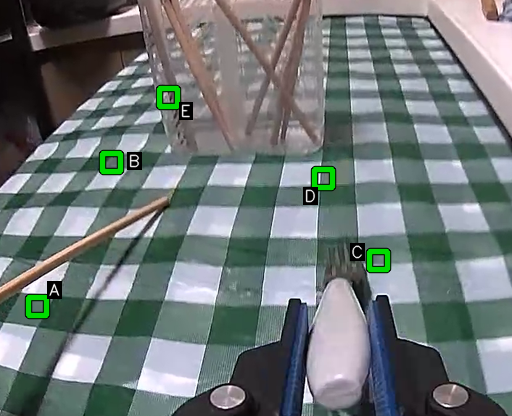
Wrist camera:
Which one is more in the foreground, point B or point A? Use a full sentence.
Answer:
Checking point B against point A, the one with less depth is point A.
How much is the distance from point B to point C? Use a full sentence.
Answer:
The Euclidean distance from point B to point C measures 26.6 cm.
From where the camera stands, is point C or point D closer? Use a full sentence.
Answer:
From the camera's viewpoint, the closer of point C and point D is point C.
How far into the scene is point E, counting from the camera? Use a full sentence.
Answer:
Judging by eye, point E is 37.0 cm from the camera.
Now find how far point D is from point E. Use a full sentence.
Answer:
The Euclidean distance from point E to point D measures 15.0 cm.
